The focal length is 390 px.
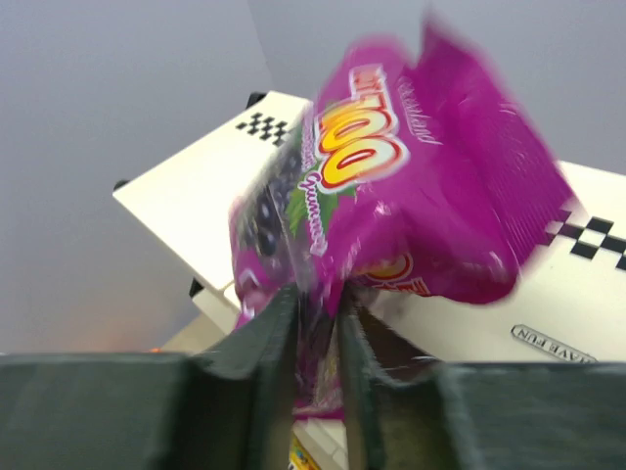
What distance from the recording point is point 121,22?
554 mm

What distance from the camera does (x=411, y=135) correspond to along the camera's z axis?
0.119 m

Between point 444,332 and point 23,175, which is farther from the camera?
point 23,175

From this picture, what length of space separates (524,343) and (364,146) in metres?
0.150

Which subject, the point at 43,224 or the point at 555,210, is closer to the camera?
the point at 555,210

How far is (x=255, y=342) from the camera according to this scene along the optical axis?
8.5 cm

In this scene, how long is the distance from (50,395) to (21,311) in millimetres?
763

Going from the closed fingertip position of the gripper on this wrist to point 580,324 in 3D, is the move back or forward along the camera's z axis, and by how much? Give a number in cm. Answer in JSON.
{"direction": "forward", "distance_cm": 5.3}

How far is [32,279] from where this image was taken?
616mm

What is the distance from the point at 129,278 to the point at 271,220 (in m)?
0.689

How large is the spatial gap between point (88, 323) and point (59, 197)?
0.254 m

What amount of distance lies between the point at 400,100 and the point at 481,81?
0.026 meters

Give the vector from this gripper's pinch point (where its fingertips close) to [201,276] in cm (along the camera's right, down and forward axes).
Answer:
(-8.9, 0.9, 14.3)

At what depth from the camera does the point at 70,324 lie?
0.689 meters

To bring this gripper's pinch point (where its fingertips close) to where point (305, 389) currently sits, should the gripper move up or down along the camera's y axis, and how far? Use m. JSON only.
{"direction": "down", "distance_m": 0.030}

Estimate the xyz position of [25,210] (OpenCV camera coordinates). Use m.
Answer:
(-0.441, -0.046, 0.569)

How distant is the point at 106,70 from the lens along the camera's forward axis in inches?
22.23

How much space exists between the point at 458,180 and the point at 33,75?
0.616 meters

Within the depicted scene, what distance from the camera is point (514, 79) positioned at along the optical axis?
43.8 cm

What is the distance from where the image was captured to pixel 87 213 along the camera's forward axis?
63.0cm

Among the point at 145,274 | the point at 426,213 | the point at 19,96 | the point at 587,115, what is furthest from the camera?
the point at 145,274

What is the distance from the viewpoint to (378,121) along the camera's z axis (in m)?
0.125

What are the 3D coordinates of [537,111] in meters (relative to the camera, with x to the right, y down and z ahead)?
(0.250, -0.150, 0.440)

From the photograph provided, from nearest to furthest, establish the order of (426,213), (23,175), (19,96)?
1. (426,213)
2. (19,96)
3. (23,175)

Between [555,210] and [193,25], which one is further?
[193,25]

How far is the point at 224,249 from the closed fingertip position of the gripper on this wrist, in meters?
0.179

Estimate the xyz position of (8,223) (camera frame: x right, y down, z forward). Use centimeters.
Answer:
(-46.1, -2.6, 56.0)
